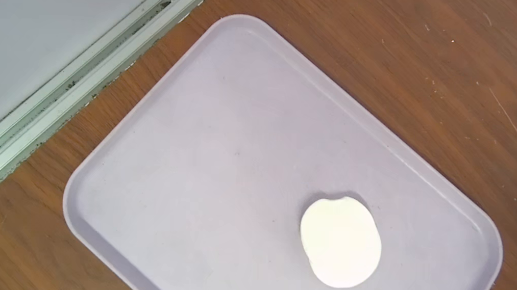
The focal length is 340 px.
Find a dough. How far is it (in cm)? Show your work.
Location: (341, 238)
Edge pixels: (305, 253), (377, 229)
Apparent size = sqrt((377 - 305)**2 + (253 - 229)**2) = 76 px
True size ~ 6.5 cm
Distance = focal length * true size / apparent size = 340 * 6.5 / 76 = 29.1 cm
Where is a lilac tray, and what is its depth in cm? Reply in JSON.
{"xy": [245, 138], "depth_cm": 30.0}
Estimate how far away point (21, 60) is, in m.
0.286
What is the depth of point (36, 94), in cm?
31.5
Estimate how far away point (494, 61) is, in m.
0.353
